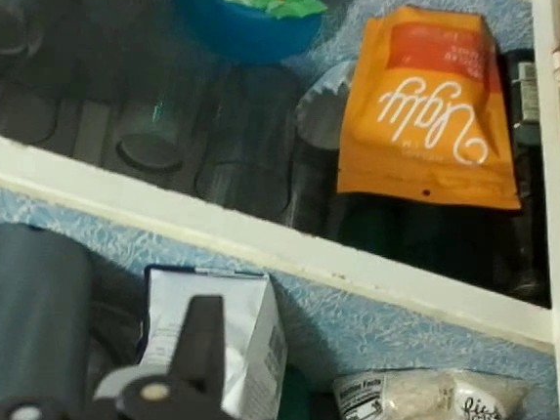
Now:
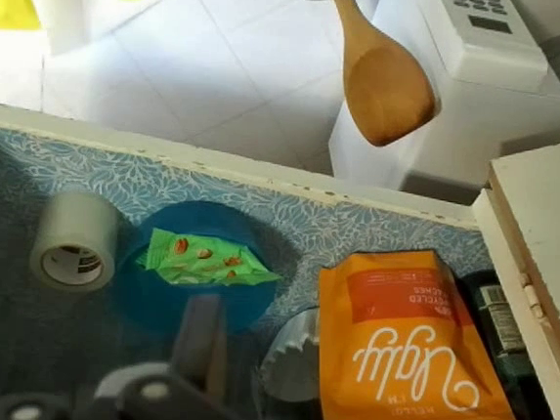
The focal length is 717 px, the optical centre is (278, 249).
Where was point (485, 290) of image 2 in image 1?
[522, 66]
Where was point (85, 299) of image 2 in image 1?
[148, 12]
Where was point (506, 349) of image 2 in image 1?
[525, 120]
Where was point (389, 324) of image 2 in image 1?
[420, 75]
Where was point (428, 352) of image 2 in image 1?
[450, 106]
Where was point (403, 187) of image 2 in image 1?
out of view
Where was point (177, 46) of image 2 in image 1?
out of view
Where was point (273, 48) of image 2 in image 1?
out of view
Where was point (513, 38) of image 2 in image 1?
out of view
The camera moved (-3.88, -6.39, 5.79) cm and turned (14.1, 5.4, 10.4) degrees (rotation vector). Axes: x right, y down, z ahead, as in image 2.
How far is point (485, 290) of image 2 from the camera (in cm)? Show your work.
Same point in image 1: (522, 66)
Lens distortion: small
Without the rotation = (522, 66) rotated by (-14.1, -5.4, -10.4) degrees = (422, 215)
Disparity in y = 215 − 290 = -75 px
Pixels from centre = 215 − 249 = -34 px
Depth = (focal length × move down − pixels from centre × move ahead) ÷ disparity = (717 × (-6.39) − (-34) × 5.79) ÷ (-75) = (-4581.63 − (-196.86)) ÷ (-75) = -4384.77 ÷ (-75) = 58.5 cm
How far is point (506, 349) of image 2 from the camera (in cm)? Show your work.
Same point in image 1: (525, 120)
Lens distortion: small
Without the rotation = (525, 120) rotated by (-14.1, -5.4, -10.4) degrees = (437, 264)
Disparity in y = 264 − 349 = -85 px
Pixels from centre = 264 − 249 = 15 px
Depth = (focal length × move down − pixels from centre × move ahead) ÷ disparity = (717 × (-6.39) − 15 × 5.79) ÷ (-85) = (-4581.63 − 86.85) ÷ (-85) = -4668.48 ÷ (-85) = 54.9 cm
